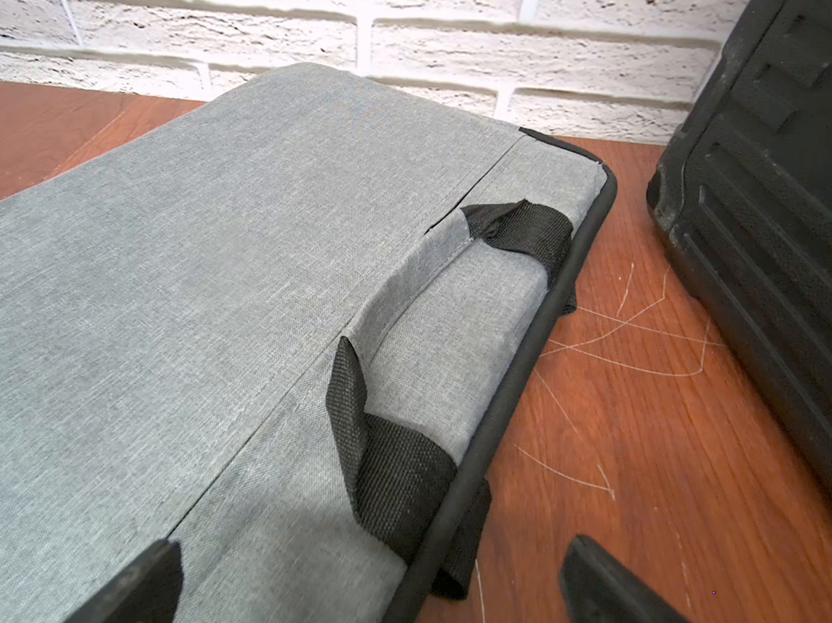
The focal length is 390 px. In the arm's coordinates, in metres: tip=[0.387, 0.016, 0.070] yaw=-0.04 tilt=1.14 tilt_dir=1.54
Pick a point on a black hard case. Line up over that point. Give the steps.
Black hard case: at (827, 209)
Where the gripper would land: (385, 587)
Gap right in the picture ≈ 0.180 m
Gap up in the picture ≈ 0.121 m
Picture right, in the arm's axes = (cos(yaw), sin(yaw)) = (cos(-0.04), sin(-0.04)) = (0.999, -0.040)
Picture up, in the arm's axes = (-sin(yaw), cos(yaw)) = (0.040, 0.999)
Move = gap right × picture right + gap up × picture up = 0.180 × (0.999, -0.040) + 0.121 × (0.040, 0.999) = (0.185, 0.114) m
Target = tip + move = (0.387, 0.016) + (0.185, 0.114) = (0.572, 0.130) m
Distance to move = √(0.185² + 0.114²) = 0.217 m
Lined up before moving (within 0.02 m)? 0.217 ≥ 0.02, so no
